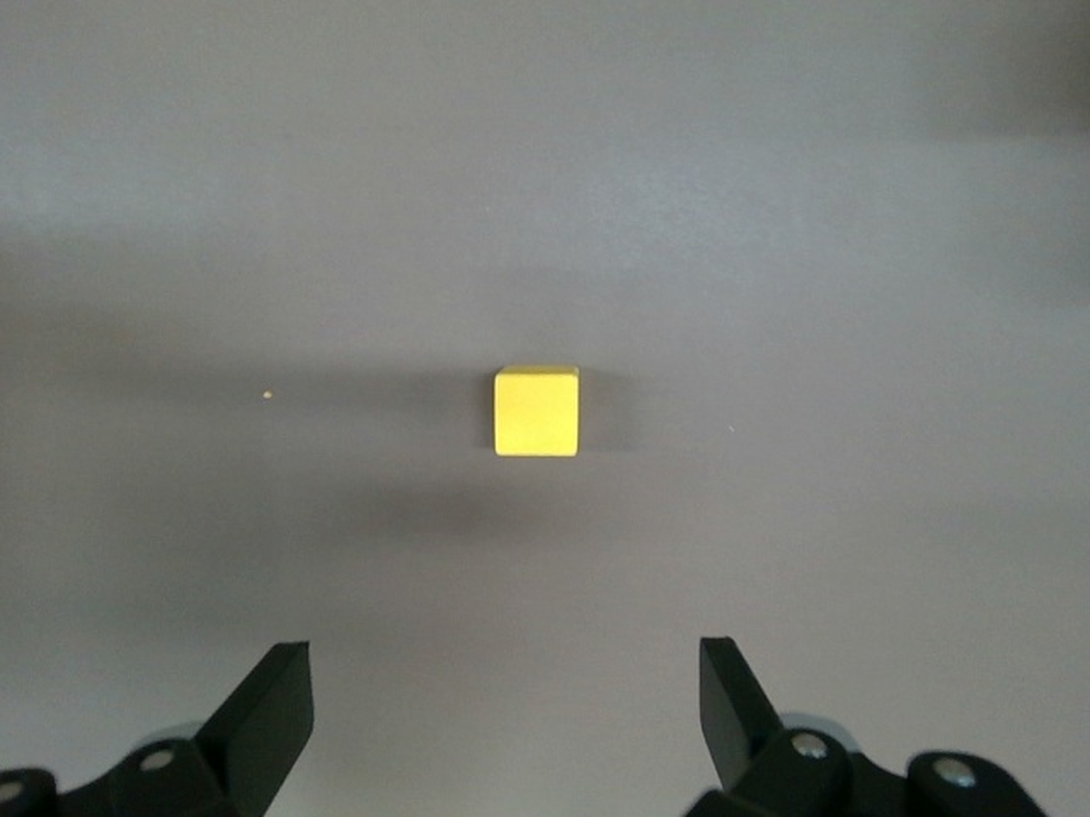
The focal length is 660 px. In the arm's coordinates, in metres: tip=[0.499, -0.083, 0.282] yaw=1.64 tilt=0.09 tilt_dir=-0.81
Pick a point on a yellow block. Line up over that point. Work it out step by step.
Yellow block: at (535, 395)
Going straight down, the gripper lands at: (554, 438)
Offset right in the image ≈ -0.011 m
Offset up in the image ≈ 0.027 m
Image right, in the arm's axes = (cos(yaw), sin(yaw)) = (cos(1.64), sin(1.64)) = (-0.069, 0.998)
Image up, in the arm's axes = (-sin(yaw), cos(yaw)) = (-0.998, -0.069)
Move = offset right · image right + offset up · image up = -0.011 · (-0.069, 0.998) + 0.027 · (-0.998, -0.069) = (-0.026, -0.013) m
Target = tip + move = (0.499, -0.083) + (-0.026, -0.013) = (0.473, -0.096) m
Distance to move = √((-0.026)² + (-0.013)²) = 0.029 m
Already lined up (within 0.02 m)? 0.029 ≥ 0.02, so no
